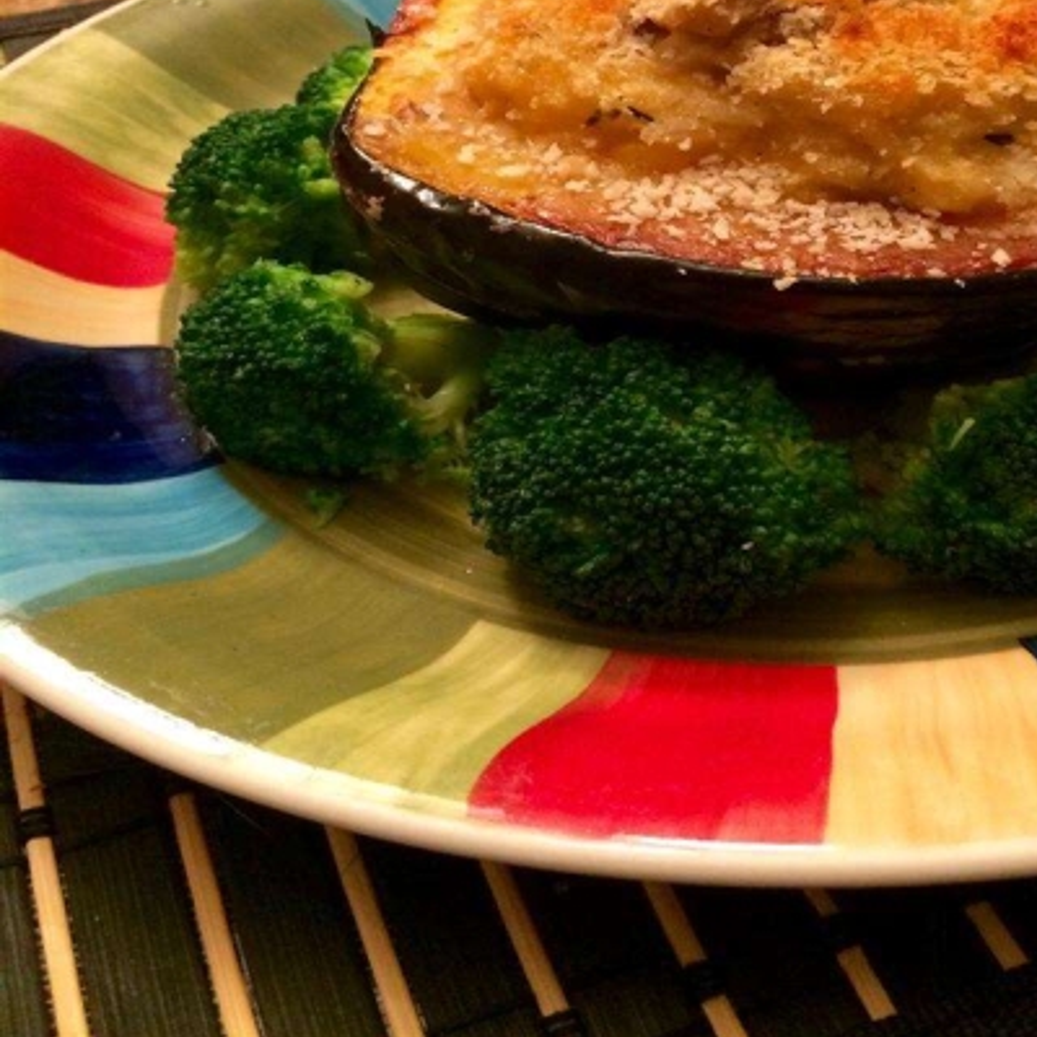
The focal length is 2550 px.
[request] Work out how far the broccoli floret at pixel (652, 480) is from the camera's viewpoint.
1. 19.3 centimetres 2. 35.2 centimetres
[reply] 2
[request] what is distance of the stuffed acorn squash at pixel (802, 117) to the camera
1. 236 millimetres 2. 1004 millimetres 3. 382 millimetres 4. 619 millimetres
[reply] 3
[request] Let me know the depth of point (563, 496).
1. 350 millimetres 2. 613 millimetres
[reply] 1
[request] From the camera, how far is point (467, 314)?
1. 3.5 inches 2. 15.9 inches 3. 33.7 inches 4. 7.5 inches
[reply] 2
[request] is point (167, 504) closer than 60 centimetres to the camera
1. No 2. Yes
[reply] 2
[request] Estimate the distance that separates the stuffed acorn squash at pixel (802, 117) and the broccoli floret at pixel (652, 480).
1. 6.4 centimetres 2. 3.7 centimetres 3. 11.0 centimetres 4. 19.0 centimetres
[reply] 1
